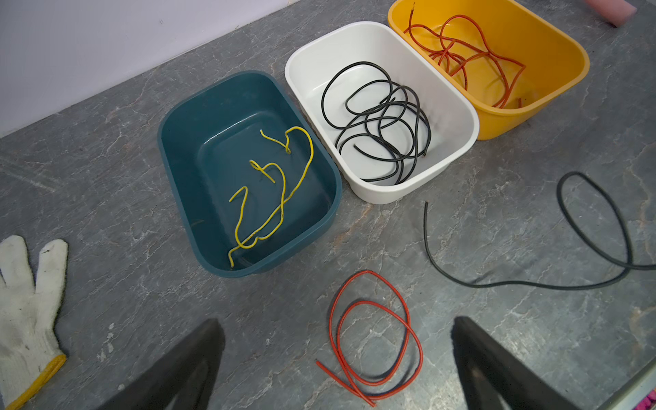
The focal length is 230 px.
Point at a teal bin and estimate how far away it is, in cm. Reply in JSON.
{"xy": [210, 138], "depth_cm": 35.2}
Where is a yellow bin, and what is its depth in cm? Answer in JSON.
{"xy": [520, 36], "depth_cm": 32.9}
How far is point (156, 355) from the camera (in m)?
0.256
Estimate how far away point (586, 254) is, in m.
0.254
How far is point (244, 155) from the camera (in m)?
0.342
